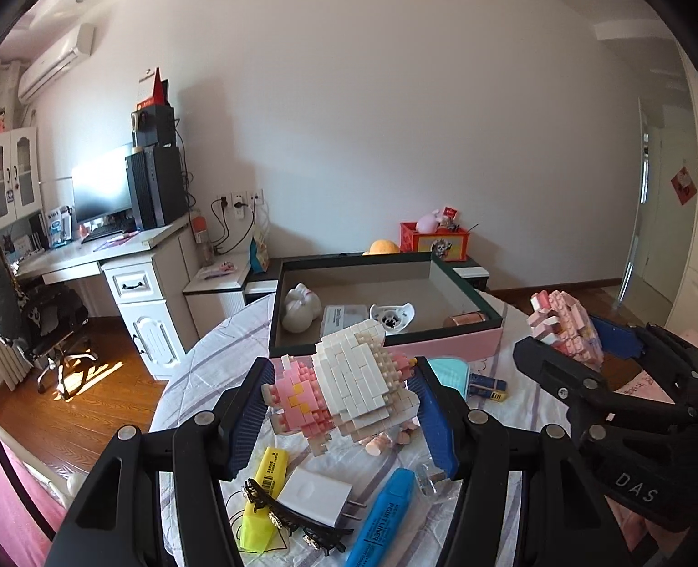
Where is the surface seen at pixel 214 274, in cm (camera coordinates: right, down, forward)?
(-63.3, -4.5, 121.7)

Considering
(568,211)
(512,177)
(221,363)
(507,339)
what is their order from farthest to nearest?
(568,211) > (512,177) > (507,339) > (221,363)

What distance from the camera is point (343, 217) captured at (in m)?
1.475

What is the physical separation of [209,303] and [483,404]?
1192mm

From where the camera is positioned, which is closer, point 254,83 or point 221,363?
point 221,363

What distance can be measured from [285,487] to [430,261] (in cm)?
44.7

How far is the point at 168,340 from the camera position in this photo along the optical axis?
3.457ft

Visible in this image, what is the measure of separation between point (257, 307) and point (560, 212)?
217.3cm

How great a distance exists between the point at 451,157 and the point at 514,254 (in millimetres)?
824

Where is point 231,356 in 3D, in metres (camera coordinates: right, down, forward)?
(-0.155, 0.097, 0.337)

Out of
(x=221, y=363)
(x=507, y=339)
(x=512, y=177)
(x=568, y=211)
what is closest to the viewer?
(x=221, y=363)

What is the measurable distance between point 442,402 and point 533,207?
2.021 metres

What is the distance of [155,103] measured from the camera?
847mm

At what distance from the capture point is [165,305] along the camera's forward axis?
0.973 metres

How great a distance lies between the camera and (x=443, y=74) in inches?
46.41

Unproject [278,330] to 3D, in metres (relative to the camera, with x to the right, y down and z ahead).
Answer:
(-0.085, 0.056, 0.327)

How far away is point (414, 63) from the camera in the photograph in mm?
1144

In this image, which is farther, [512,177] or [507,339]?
[512,177]

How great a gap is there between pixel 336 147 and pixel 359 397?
1.430 metres

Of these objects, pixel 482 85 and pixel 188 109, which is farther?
pixel 482 85

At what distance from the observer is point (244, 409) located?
0.079 meters

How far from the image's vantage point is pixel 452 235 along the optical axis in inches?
53.70

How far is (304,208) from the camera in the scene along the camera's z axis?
56.20 inches
